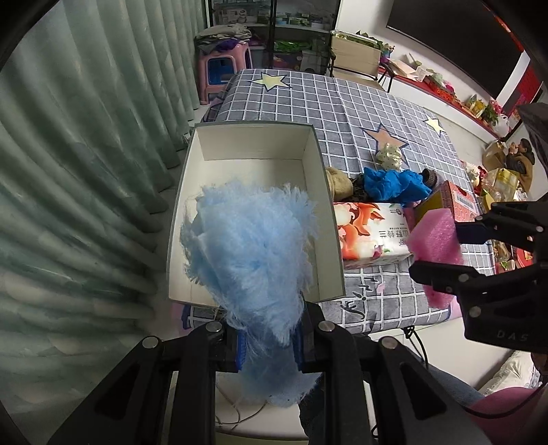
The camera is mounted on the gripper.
From the viewpoint of this photo, the spot at pixel (x=398, y=75) is 47.7 inches away.
Between the spot at pixel (x=328, y=77) and the spot at pixel (x=443, y=213), the lens is nearest to the spot at pixel (x=443, y=213).
The additional distance from the camera to the spot at pixel (x=424, y=133), beyond the spot at pixel (x=272, y=320), is 16.6 inches.
Of the spot at pixel (x=439, y=301) and the spot at pixel (x=249, y=239), the one with the larger depth is the spot at pixel (x=439, y=301).
The straight-line distance between the spot at pixel (x=272, y=320) and the spot at pixel (x=398, y=75) is 85.6 inches.
The real-world distance between the spot at pixel (x=424, y=133) and the spot at pixel (x=439, y=301) is approximately 26.5 inches.
The segment joining the spot at pixel (x=328, y=77) and the spot at pixel (x=249, y=239) has a length of 28.9 inches.
